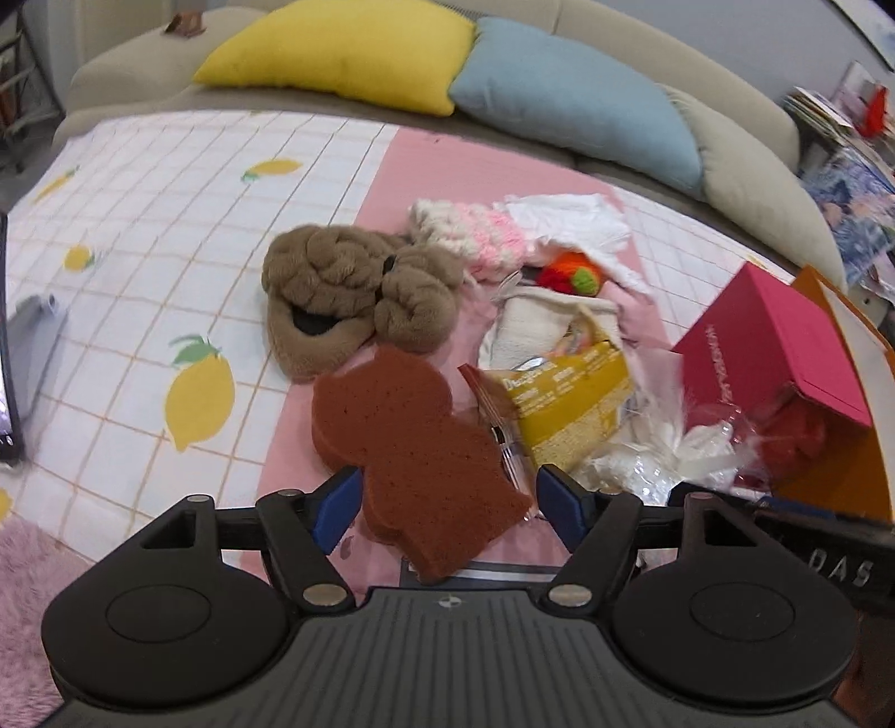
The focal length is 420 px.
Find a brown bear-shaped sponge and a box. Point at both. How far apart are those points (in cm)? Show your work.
Brown bear-shaped sponge: pixel (439, 494), depth: about 18.8 cm
Box: pixel (762, 350), depth: about 19.8 cm
Difference across the image: about 20.4 cm
Depth difference = 19.8 - 18.8 = 1.0 cm
Distance = sqrt(difference across the image^2 + depth difference^2) = sqrt(20.4^2 + 1.0^2) = 20.4 cm
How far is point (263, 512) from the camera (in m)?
0.09
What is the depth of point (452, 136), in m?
0.47
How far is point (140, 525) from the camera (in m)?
0.17
